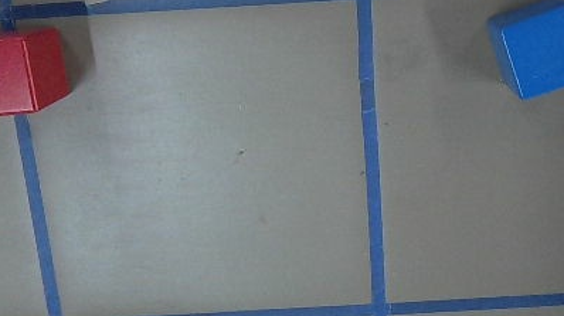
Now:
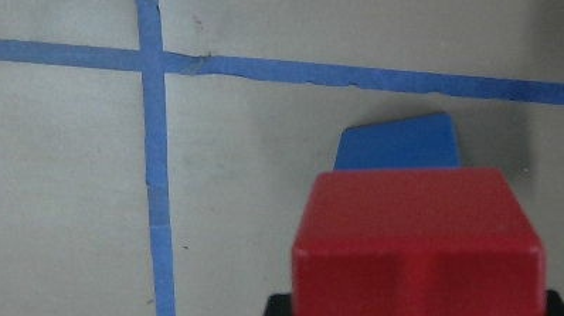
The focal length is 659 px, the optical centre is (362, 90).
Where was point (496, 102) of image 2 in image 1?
out of view
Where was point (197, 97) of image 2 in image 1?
[392, 11]
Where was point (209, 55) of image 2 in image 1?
out of view
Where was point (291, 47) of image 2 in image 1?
out of view
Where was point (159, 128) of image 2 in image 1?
[367, 37]
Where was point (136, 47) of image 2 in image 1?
out of view
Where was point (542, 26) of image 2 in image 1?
out of view
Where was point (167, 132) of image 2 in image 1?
[373, 39]
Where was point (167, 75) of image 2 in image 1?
out of view
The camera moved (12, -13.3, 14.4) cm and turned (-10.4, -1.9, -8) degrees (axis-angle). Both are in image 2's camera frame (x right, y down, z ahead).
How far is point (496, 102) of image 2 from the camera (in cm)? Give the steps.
Same point in image 1: out of view, so can't triangulate
Depth by eye ≈ 28.1 cm
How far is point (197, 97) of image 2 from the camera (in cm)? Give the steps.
Same point in image 1: (392, 11)
Lens distortion: small
Corrected for the turn = (392, 11) rotated by (10.4, 1.9, 8) degrees = (435, -108)
Disparity in x = 435 - 197 = 238 px
Pixels from centre = 435 - 362 = 73 px
Depth = (focal length × move right - pixels from centre × move ahead) / disparity = (659 × 12 - 73 × 14.4) / 238 = (7908 - 1051.2) / 238 = 6856.8 / 238 = 28.8 cm
